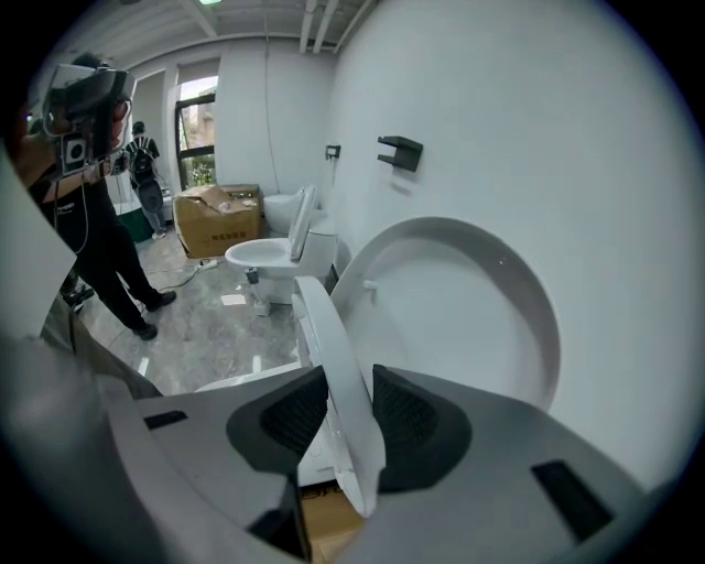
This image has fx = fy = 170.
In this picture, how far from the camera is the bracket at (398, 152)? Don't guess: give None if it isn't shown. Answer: It's about 0.501 m away.
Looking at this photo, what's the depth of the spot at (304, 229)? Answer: Depth: 0.859 m.
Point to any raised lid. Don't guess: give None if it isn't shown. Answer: (485, 308)
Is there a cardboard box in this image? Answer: yes
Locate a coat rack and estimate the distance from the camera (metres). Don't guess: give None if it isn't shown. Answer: None
